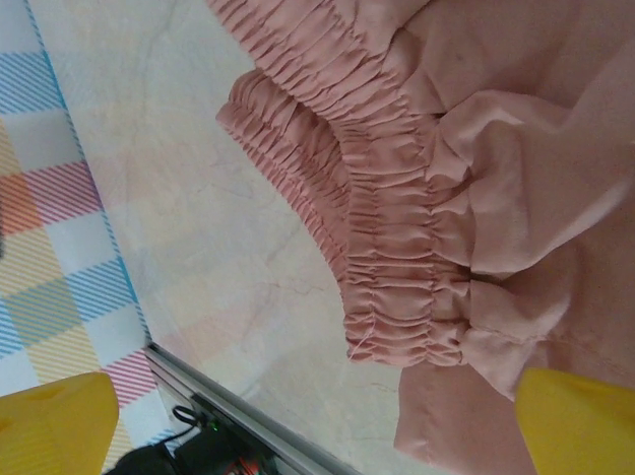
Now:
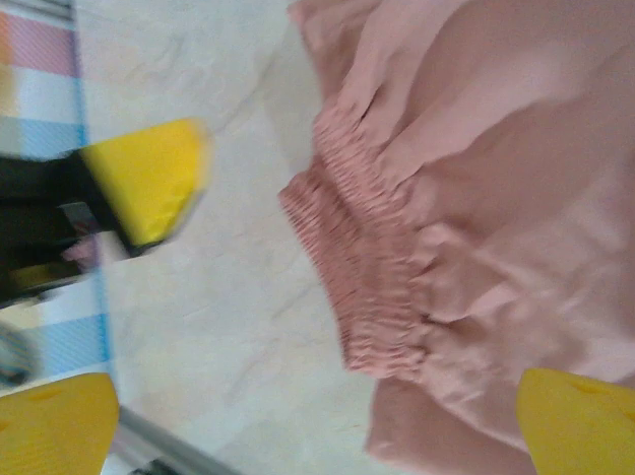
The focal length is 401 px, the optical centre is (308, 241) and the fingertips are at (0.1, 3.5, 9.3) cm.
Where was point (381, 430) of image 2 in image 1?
[414, 424]
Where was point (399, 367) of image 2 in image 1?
[428, 352]
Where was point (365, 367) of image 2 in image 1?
[373, 356]
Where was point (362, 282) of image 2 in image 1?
[350, 225]
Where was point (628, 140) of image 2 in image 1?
out of view
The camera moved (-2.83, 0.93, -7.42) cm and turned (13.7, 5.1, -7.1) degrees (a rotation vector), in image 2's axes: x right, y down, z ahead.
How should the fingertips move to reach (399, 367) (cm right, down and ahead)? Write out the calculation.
In image 1: (428, 352)
Lens distortion: small
With the camera's turn undone = (428, 352) rotated by (-13.7, -5.1, 7.1) degrees = (379, 474)
Disparity in y = 474 - 367 = 107 px
Pixels from centre = 474 - 241 = 233 px
Depth = (focal length × move down - pixels from centre × move ahead) / disparity = (401 × 0.93 - 233 × (-7.42)) / 107 = (372.93 - (-1728.86)) / 107 = 2101.79 / 107 = 19.6 cm
Right of the camera = (x - centre x) × depth / focal length = (399 - 308) × 19.6 / 401 = 4.4 cm
Down from the camera = (y - centre y) × depth / focal length = (367 - 241) × 19.6 / 401 = 6.2 cm
Offset = (right, down, depth) - fingertips = (4.4, 6.2, 19.6) - (0.1, 3.5, 9.3) = (4.3, 2.7, 10.3) cm
If I closed now, would that point be between the fingertips? no
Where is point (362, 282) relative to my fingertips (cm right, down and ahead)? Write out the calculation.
In image 1: (350, 225)
Lens distortion: small
With the camera's turn undone = (350, 225) rotated by (-13.7, -5.1, 7.1) degrees = (310, 325)
Disparity in x = 310 - 362 = -52 px
Pixels from centre = 310 - 308 = 2 px
Depth = (focal length × move right - pixels from centre × move ahead) / disparity = (401 × (-2.83) - 2 × (-7.42)) / (-52) = (-1134.83 - (-14.84)) / (-52) = -1119.99 / (-52) = 21.5 cm
Right of the camera = (x - centre x) × depth / focal length = (362 - 308) × 21.5 / 401 = 2.9 cm
Down from the camera = (y - centre y) × depth / focal length = (282 - 241) × 21.5 / 401 = 2.2 cm
Offset = (right, down, depth) - fingertips = (2.9, 2.2, 21.5) - (0.1, 3.5, 9.3) = (2.8, -1.3, 12.2) cm
If I closed now, would that point be between the fingertips? no
